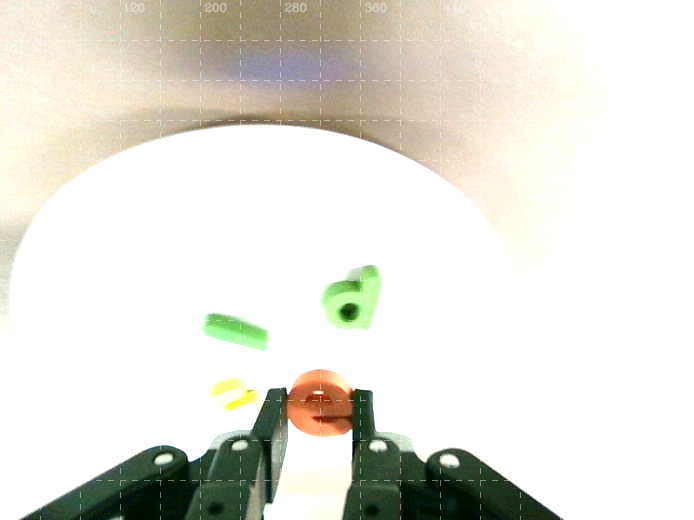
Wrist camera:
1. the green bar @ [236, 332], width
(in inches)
0.5 inches
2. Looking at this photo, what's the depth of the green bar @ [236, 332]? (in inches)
7.6 inches
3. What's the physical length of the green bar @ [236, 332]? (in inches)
1.2 inches
